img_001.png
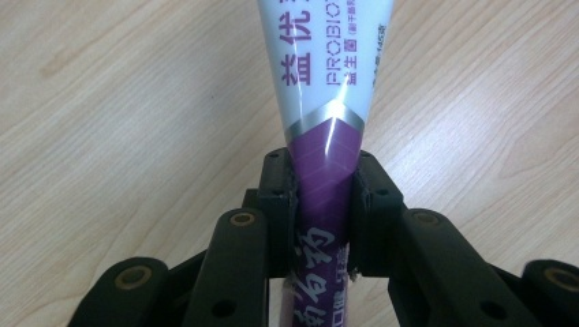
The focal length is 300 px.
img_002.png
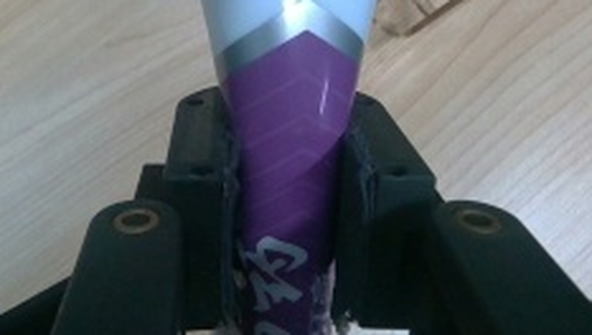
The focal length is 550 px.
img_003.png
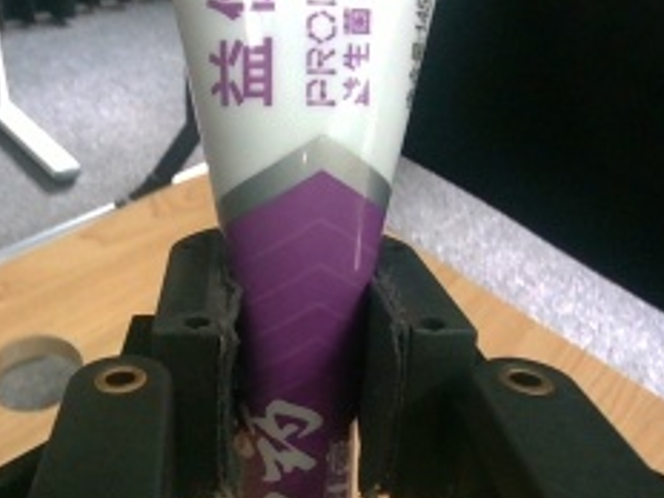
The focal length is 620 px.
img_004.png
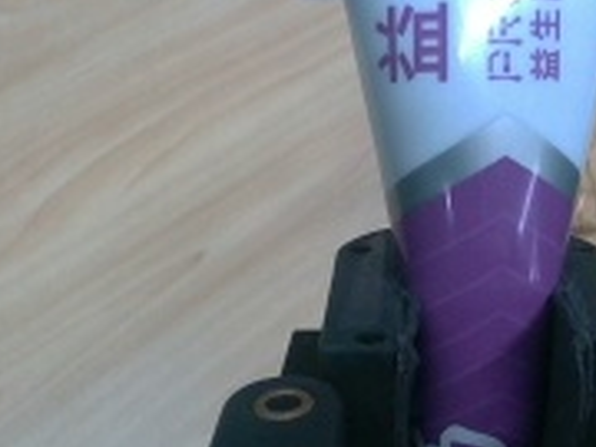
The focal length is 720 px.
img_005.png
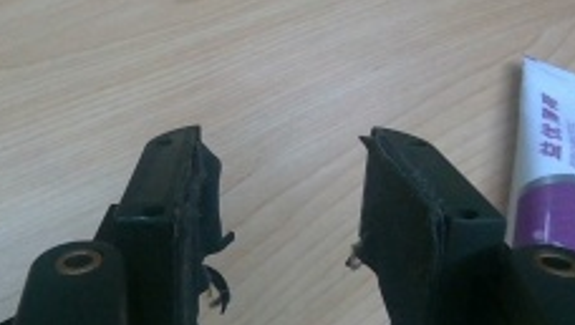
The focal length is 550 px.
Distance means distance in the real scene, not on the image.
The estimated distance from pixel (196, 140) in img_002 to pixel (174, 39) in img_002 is 17.4 cm.
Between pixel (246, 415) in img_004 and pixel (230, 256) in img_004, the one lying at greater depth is pixel (230, 256) in img_004.
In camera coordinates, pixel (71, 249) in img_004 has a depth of 31.5 cm.
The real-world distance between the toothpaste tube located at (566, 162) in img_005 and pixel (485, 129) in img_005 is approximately 3.6 cm.
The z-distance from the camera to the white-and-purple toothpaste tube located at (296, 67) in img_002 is 8.0 cm.
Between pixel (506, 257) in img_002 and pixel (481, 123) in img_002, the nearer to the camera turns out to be pixel (506, 257) in img_002.
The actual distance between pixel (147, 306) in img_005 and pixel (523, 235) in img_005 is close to 17.1 cm.
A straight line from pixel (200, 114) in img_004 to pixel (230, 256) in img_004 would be 7.5 cm long.
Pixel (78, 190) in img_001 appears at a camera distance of 17.2 cm.
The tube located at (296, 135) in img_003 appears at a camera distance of 8.1 cm.
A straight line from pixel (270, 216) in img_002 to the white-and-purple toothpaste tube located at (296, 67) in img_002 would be 2.4 cm long.
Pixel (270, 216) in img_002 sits 8.8 cm from the camera.
